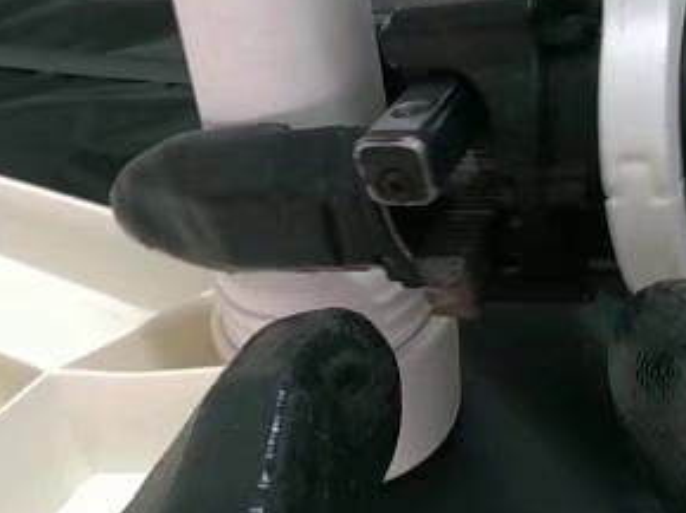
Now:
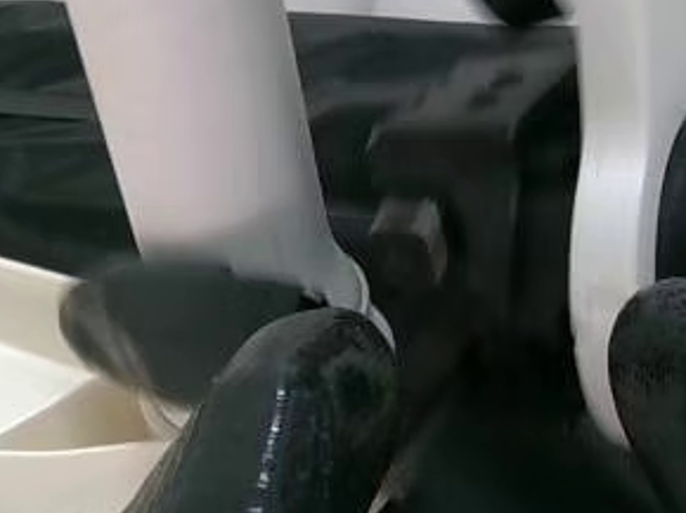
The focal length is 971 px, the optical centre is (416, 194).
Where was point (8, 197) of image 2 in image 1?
[80, 148]
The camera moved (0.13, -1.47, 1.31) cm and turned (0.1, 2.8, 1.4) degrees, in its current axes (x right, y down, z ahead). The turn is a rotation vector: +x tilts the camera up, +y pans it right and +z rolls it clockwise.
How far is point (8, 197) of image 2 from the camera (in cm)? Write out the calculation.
In image 1: (80, 148)
Lens distortion: small
Without the rotation = (80, 148) rotated by (-0.1, -2.8, -1.4) degrees = (25, 158)
Parallax in y = 158 - 197 = -39 px
Pixels from centre = 158 - 194 = -36 px
Depth = (focal length * move down - pixels from centre * move ahead) / parallax = (971 * (-1.47) - (-36) * 1.31) / (-39) = (-1427.37 - (-47.16)) / (-39) = -1380.21 / (-39) = 35.4 cm
